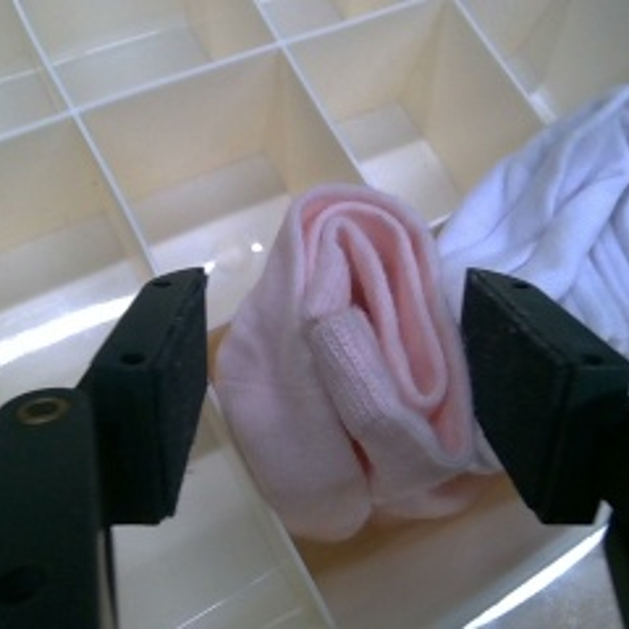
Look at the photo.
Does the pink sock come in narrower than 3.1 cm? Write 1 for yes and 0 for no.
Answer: 0
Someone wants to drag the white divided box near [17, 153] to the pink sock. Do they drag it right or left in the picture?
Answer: right
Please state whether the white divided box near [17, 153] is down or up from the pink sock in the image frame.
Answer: up
